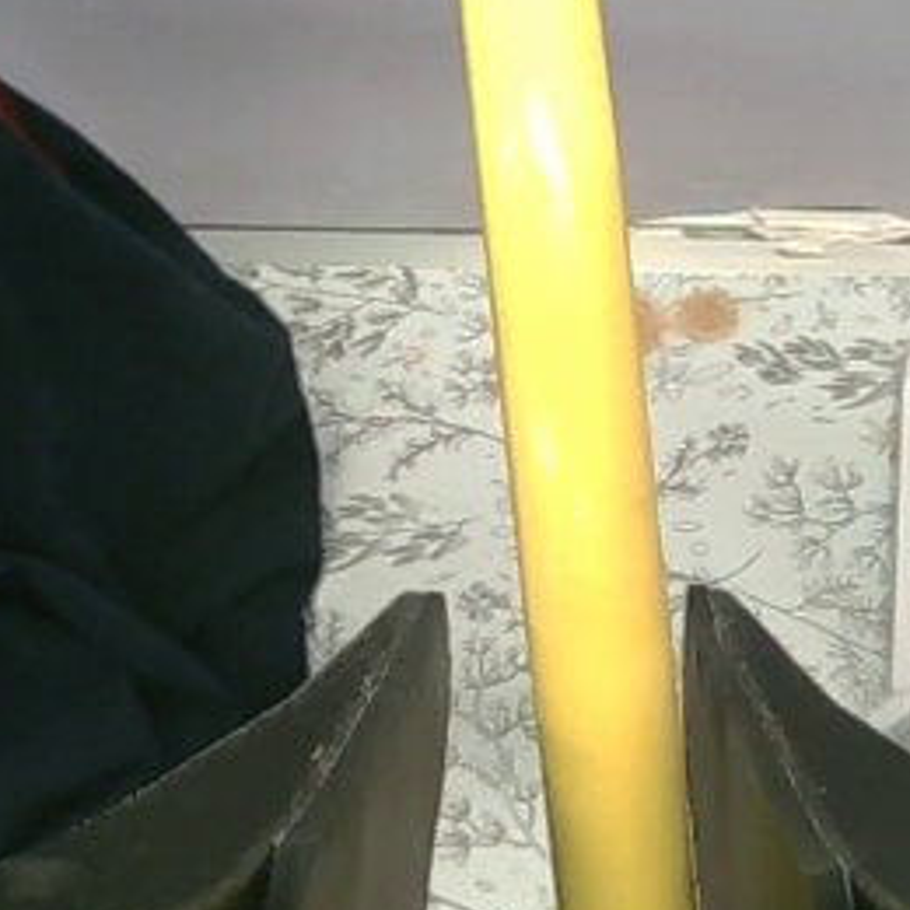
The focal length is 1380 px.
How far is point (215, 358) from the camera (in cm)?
48.9
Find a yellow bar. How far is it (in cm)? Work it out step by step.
Position in the image: (586, 505)
Edges: (510, 433), (645, 419)
Apparent size = √((645 − 510)² + (433 − 419)²) = 136 px
Actual size ≈ 1.2 cm
Depth = focal length × actual size ÷ apparent size = 1380 × 1.2 ÷ 136 = 12.2 cm
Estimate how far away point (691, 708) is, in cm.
13.5
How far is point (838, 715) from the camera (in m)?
0.104
